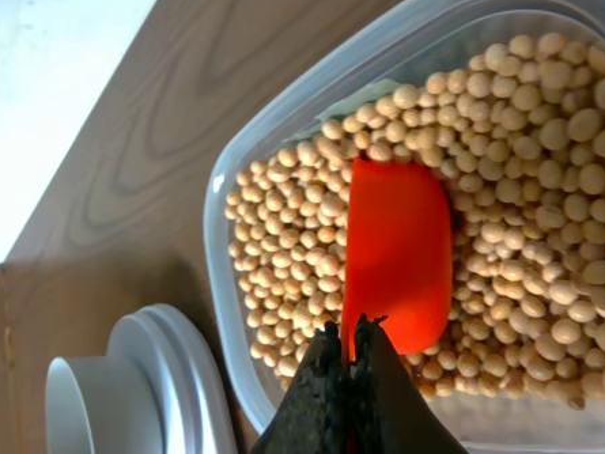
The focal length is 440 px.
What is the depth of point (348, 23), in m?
0.217
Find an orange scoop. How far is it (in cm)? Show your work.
Position in the image: (400, 231)
Edges: (347, 254), (450, 260)
Apparent span = √((450 − 347)² + (260 − 254)²) = 103 px
True span ≈ 2.9 cm
Depth = focal length × true span / apparent span = 440 × 2.9 / 103 = 12.4 cm
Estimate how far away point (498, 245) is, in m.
0.121
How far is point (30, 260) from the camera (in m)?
0.747
